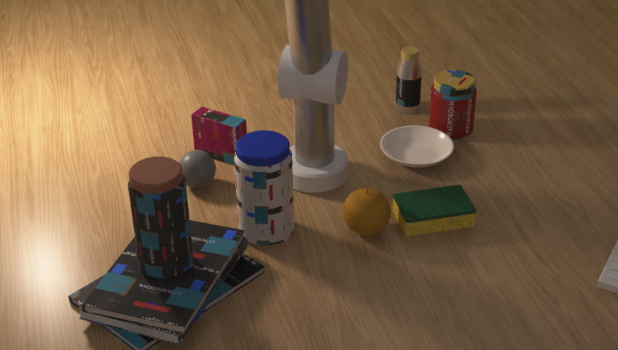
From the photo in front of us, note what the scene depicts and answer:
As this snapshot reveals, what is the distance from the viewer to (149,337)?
1280 millimetres

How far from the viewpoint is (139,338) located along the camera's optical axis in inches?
50.34

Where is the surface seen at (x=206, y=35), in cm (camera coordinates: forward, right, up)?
(202.7, -20.6, 28.1)

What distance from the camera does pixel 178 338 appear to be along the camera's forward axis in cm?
126.1

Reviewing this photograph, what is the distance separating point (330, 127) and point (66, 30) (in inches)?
30.54

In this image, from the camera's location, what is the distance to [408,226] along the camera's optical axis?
4.760 feet

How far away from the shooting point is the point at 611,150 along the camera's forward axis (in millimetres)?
1648

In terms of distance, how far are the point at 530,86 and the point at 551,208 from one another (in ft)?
1.255

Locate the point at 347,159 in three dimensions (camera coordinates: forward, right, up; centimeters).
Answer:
(157.8, 6.0, 2.5)

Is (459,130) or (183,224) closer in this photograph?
(183,224)

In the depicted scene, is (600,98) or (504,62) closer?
(600,98)

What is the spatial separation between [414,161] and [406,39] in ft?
1.485

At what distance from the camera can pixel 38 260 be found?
4.692ft

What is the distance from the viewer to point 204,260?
1362mm

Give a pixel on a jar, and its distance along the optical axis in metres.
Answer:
(160, 216), 1.268 metres

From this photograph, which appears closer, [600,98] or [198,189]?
[198,189]

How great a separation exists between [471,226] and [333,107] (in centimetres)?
27.3

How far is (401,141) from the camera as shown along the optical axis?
1.666 meters
